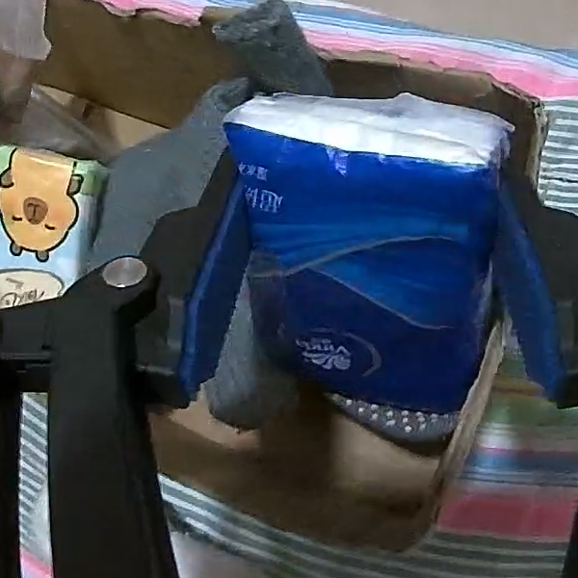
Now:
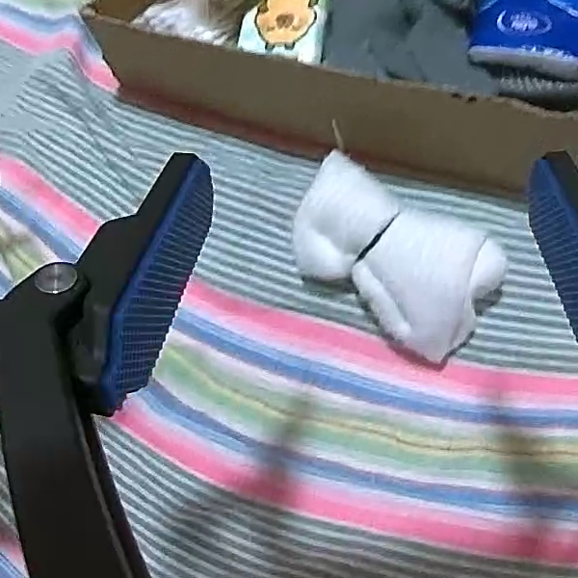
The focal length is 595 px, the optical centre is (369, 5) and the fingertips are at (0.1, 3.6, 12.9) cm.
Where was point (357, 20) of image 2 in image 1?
[130, 218]
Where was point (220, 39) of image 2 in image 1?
out of view
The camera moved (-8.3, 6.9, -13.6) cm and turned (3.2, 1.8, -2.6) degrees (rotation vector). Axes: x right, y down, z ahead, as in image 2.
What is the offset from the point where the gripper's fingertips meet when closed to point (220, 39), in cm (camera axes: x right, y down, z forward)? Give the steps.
Same point in image 1: out of view, so can't triangulate
Depth ≈ 30.8 cm
Right of the camera ≈ -7.9 cm
Down from the camera ≈ 1.8 cm
From the fingertips = (right, down, depth) − fingertips = (-7.9, 1.8, 30.8) − (0.1, 3.6, 12.9) = (-8.0, -1.8, 17.9) cm
Between the fingers? no
